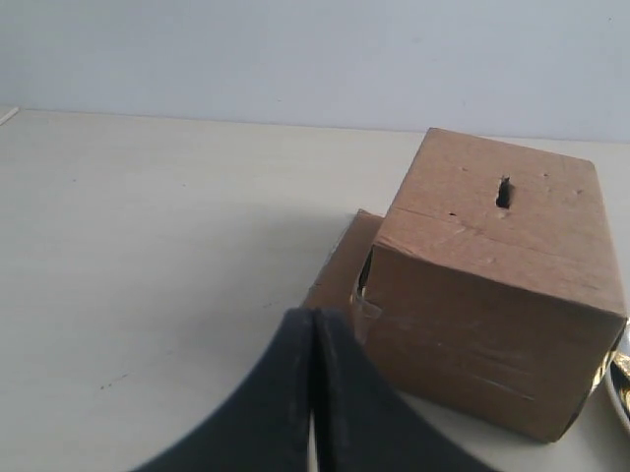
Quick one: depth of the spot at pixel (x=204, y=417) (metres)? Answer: About 0.294 m.
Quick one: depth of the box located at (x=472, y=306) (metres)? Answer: About 0.268 m.
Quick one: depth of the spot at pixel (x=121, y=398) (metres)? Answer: About 0.301 m.
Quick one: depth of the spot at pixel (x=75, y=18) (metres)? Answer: About 0.582 m.
